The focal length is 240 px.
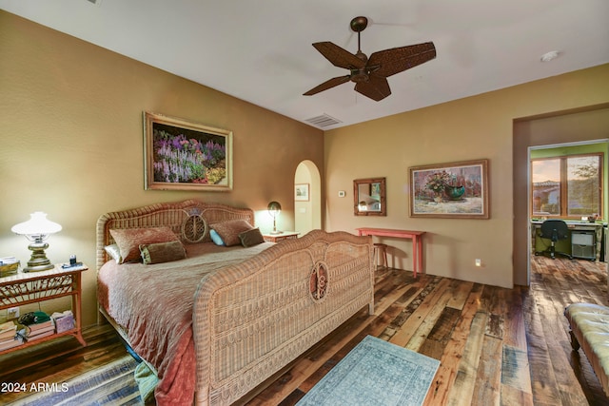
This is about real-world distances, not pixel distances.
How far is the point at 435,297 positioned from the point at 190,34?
4.36 metres

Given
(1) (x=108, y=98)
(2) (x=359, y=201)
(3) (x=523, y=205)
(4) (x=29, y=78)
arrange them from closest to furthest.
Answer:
1. (4) (x=29, y=78)
2. (1) (x=108, y=98)
3. (3) (x=523, y=205)
4. (2) (x=359, y=201)

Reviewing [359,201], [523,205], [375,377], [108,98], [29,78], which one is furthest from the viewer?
[359,201]

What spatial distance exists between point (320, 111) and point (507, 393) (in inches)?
174

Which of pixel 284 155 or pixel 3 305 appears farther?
pixel 284 155

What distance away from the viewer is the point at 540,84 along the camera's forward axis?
348 cm

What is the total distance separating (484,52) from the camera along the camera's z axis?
281 centimetres

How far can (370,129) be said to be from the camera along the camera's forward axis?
17.0 feet

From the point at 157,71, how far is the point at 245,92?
118 centimetres

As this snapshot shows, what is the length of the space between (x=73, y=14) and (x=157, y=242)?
2272 millimetres

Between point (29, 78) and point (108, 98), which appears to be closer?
point (29, 78)

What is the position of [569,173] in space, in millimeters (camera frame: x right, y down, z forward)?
(6184, -688, 5691)

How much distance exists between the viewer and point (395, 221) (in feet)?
16.0

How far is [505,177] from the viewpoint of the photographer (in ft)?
12.3

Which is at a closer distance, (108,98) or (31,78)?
(31,78)

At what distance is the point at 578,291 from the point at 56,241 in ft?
21.6

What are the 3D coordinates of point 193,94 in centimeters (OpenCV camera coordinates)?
(-159, -156, 350)

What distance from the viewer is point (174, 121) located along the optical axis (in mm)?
3254

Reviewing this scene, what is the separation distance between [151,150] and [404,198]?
14.0 ft

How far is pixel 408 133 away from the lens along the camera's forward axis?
4.67m

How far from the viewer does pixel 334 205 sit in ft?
19.0

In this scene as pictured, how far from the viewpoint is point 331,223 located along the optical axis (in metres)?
5.87

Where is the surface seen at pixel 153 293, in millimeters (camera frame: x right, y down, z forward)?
(-1030, 617, 1665)
